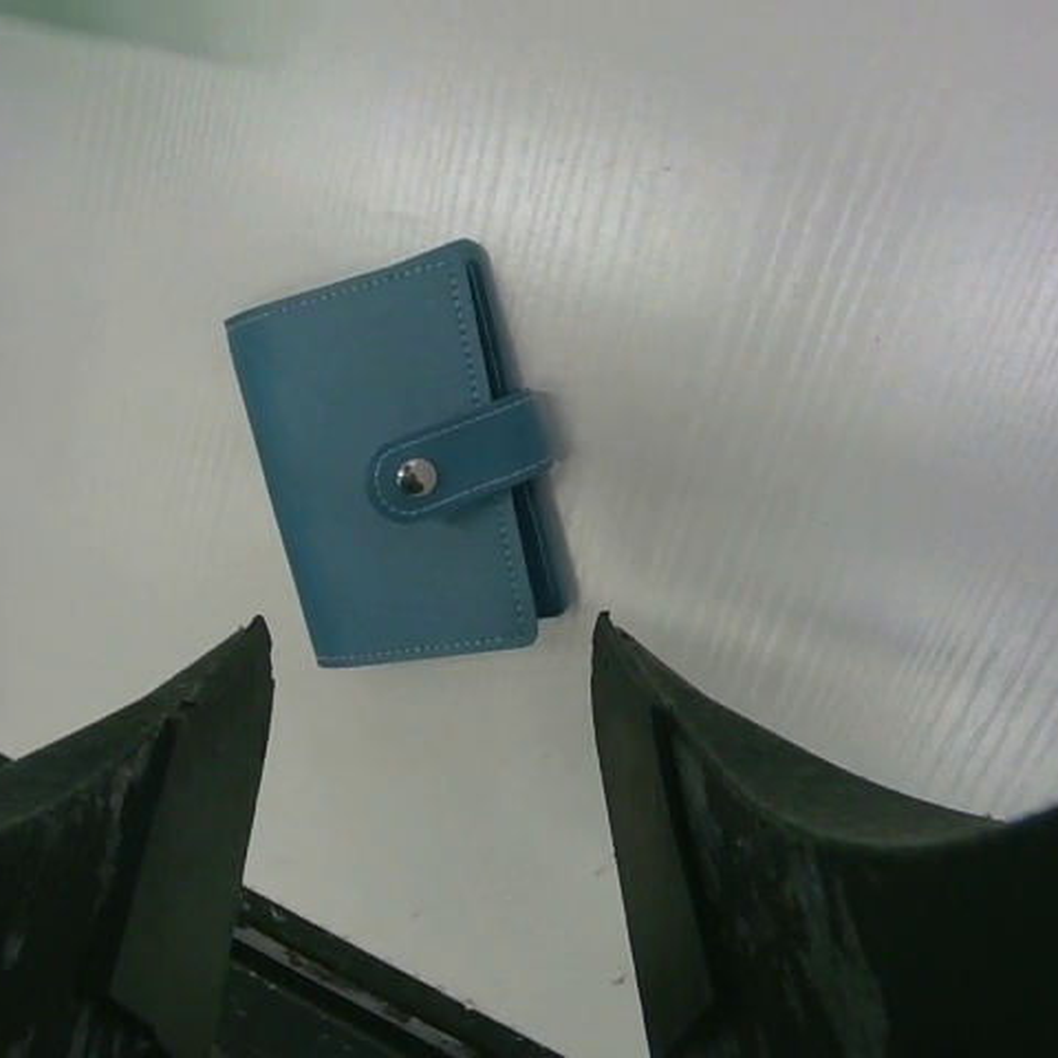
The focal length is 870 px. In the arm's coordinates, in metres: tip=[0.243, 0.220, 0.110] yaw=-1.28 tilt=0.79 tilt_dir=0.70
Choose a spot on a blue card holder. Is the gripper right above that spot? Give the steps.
Blue card holder: at (402, 446)
Going straight down, the gripper lands at: (570, 552)
Error right in the image ≈ -0.039 m
Error up in the image ≈ 0.029 m
Image right, in the arm's axes = (cos(yaw), sin(yaw)) = (cos(-1.28), sin(-1.28)) = (0.287, -0.958)
Image up, in the arm's axes = (-sin(yaw), cos(yaw)) = (0.958, 0.287)
Move = error right × image right + error up × image up = -0.039 × (0.287, -0.958) + 0.029 × (0.958, 0.287) = (0.017, 0.046) m
Target = tip + move = (0.243, 0.220) + (0.017, 0.046) = (0.260, 0.266) m
Distance to move = √(0.017² + 0.046²) = 0.049 m
Lined up (within 0.02 m)? 0.049 ≥ 0.02, so no
